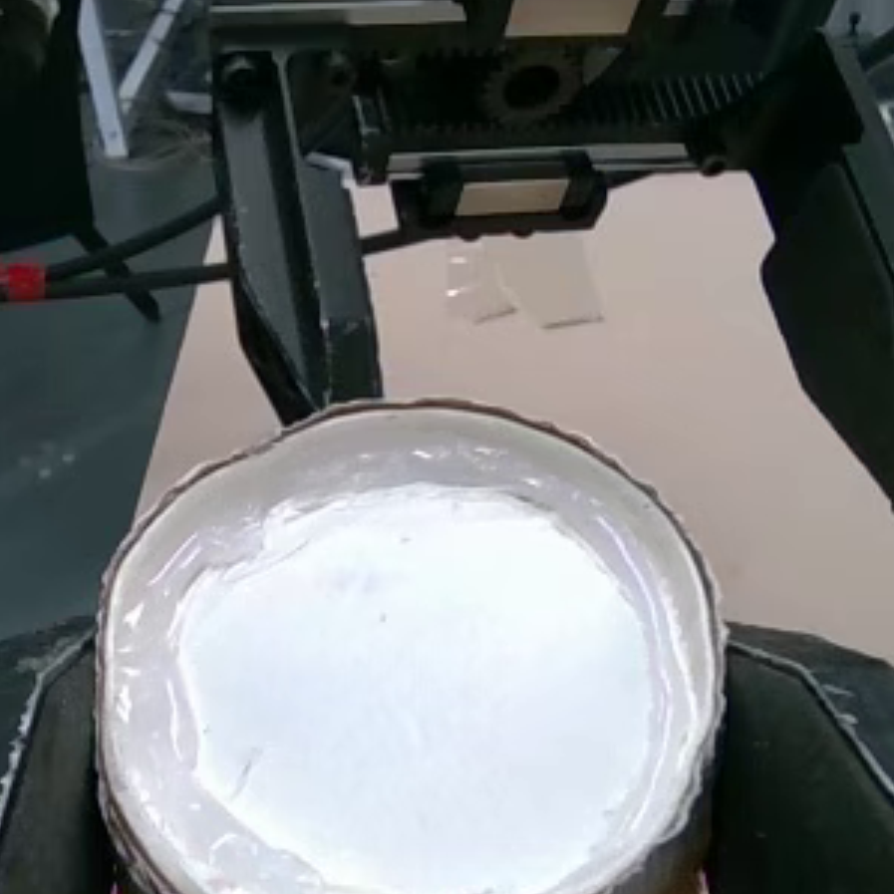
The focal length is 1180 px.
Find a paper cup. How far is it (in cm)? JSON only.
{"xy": [417, 644], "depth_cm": 9.8}
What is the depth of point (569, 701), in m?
0.093
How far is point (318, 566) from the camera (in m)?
0.103
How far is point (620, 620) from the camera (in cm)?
9.8
